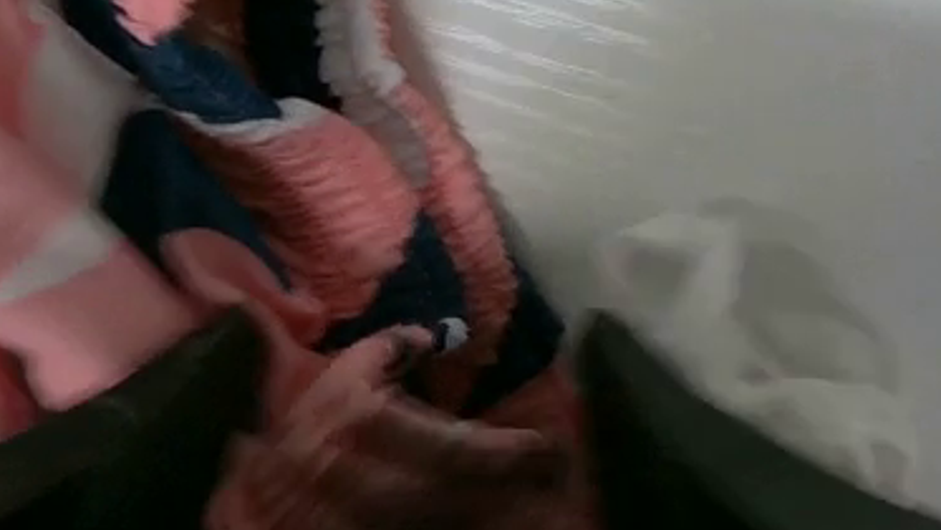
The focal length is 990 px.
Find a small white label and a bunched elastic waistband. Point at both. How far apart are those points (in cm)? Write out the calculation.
Small white label: pixel (760, 321), depth ≈ 14.4 cm
Bunched elastic waistband: pixel (339, 193), depth ≈ 13.7 cm
Difference across the image ≈ 6.3 cm
Depth difference = 14.4 - 13.7 = 0.7 cm
Total distance = sqrt(difference across the image^2 + depth difference^2) = sqrt(6.3^2 + 0.7^2) = 6.3 cm
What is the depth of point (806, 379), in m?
0.143
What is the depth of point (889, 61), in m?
0.126
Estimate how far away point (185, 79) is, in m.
0.126
